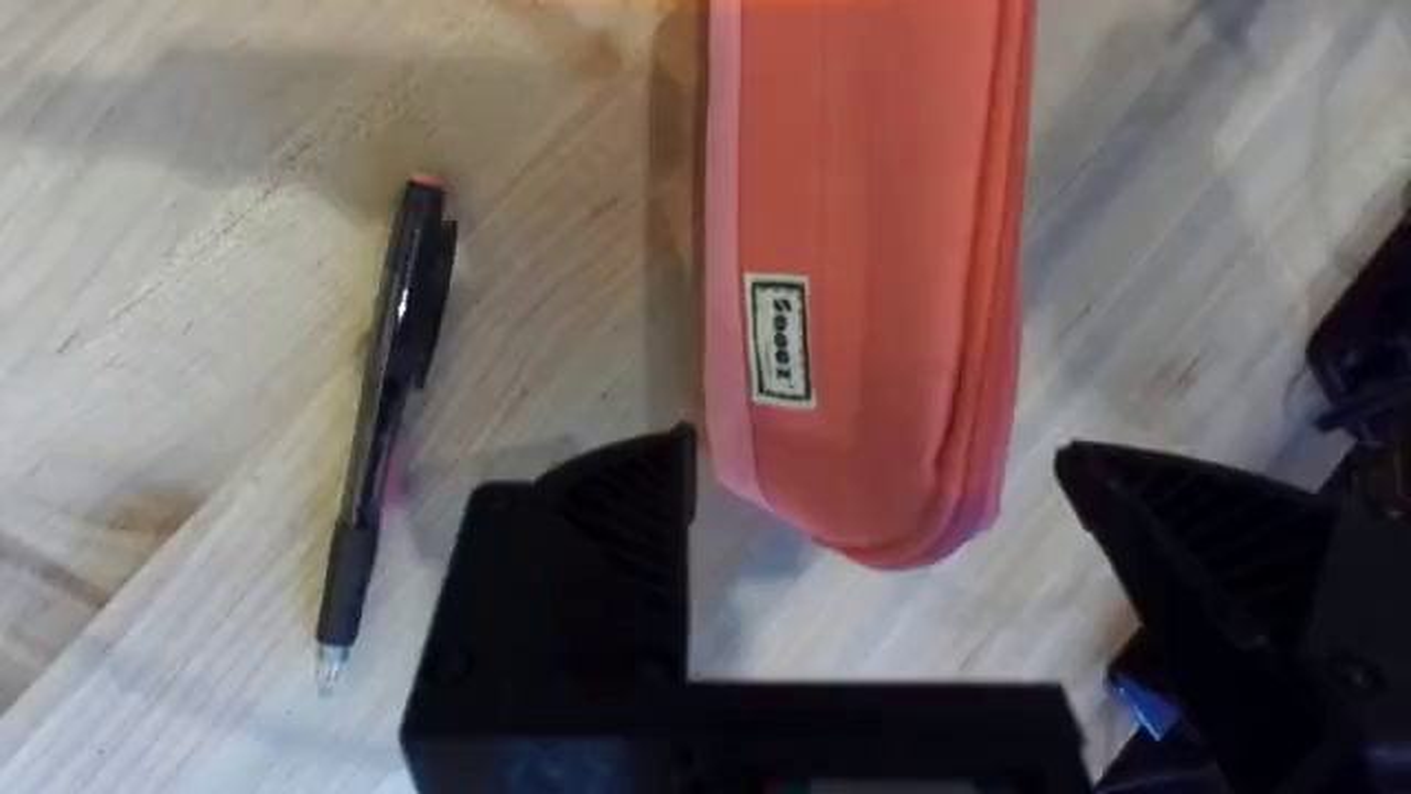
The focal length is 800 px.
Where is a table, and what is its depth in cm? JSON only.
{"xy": [179, 263], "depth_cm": 20.0}
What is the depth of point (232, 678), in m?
0.22
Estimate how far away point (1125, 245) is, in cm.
31.4
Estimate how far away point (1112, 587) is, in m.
0.34
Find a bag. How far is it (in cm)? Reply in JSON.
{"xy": [869, 263], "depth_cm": 18.5}
